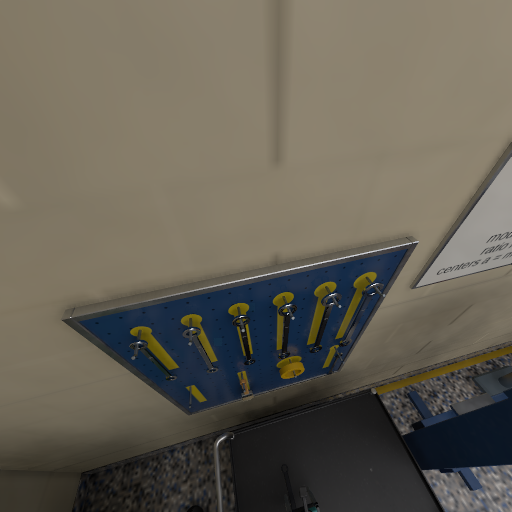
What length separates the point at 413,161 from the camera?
0.40 m

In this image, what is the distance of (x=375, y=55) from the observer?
28.0 centimetres

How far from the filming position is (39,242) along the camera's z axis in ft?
1.12

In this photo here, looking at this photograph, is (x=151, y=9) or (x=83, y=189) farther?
(x=83, y=189)

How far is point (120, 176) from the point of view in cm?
30.5

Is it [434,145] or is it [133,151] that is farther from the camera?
[434,145]

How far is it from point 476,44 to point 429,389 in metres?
2.37

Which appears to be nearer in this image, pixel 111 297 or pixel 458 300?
pixel 111 297

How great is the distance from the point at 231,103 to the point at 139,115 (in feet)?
0.39

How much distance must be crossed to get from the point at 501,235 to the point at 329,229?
1.968ft

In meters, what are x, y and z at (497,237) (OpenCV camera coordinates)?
(0.732, -0.056, 0.639)

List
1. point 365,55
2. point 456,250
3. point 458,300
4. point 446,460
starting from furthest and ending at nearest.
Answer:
1. point 458,300
2. point 446,460
3. point 456,250
4. point 365,55

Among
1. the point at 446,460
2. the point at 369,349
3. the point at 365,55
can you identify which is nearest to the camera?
the point at 365,55

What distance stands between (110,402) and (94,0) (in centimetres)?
109.0

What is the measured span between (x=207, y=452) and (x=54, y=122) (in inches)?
83.15

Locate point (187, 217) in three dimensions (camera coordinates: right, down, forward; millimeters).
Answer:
(-121, -68, 372)

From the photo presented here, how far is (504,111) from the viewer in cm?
37.8

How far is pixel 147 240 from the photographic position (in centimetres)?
38.4

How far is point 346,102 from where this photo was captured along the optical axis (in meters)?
0.31

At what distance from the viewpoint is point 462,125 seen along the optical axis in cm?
37.7

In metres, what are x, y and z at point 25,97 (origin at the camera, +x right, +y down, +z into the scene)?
(-0.254, -0.175, 0.232)

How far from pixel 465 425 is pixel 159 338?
984 millimetres

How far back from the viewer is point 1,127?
243 mm
